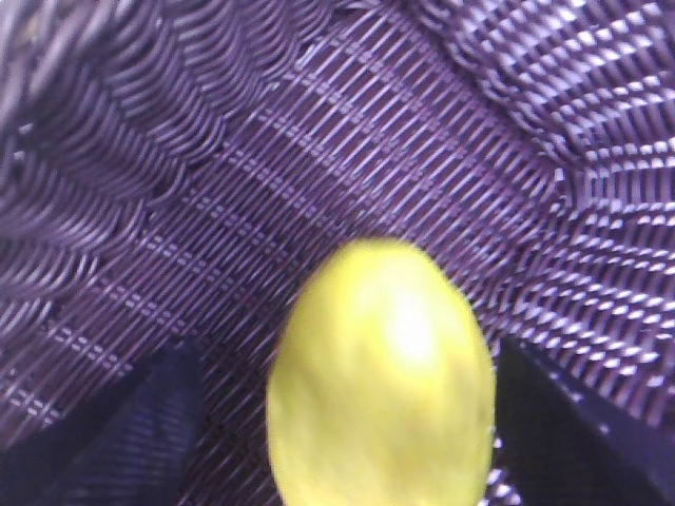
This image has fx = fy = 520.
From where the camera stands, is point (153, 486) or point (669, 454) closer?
Point (669, 454), it seems.
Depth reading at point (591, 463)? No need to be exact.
Depth: 79 millimetres.
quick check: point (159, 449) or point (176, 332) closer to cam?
Point (159, 449) is the nearer one.
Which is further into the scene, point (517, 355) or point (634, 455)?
Point (517, 355), it's more distant.
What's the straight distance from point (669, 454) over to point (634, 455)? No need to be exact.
Looks like 5 millimetres.
